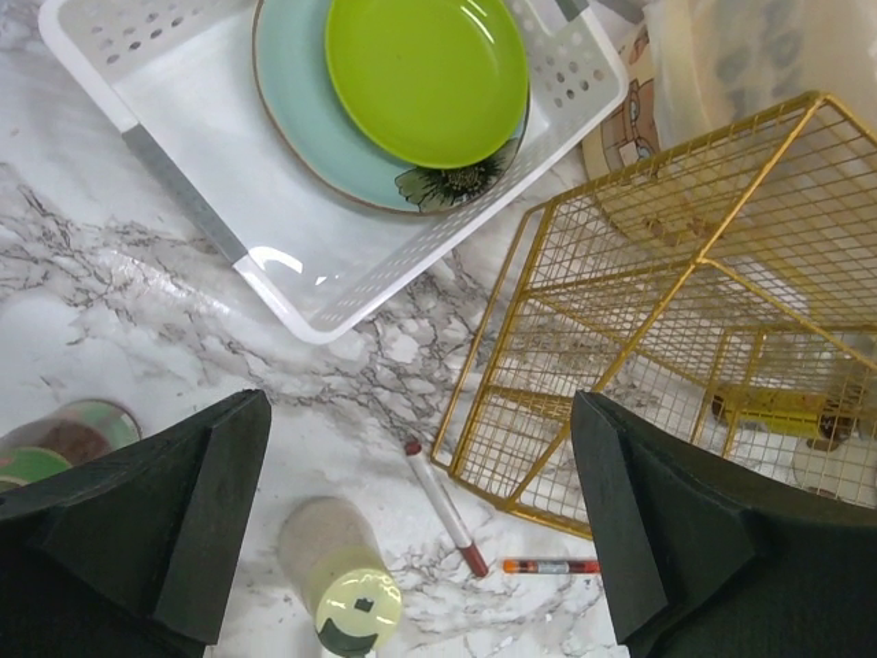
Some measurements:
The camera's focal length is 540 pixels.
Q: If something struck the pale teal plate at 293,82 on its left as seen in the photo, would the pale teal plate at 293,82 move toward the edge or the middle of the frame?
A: the middle
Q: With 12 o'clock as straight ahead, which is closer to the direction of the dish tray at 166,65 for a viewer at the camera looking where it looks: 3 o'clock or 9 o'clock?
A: 9 o'clock
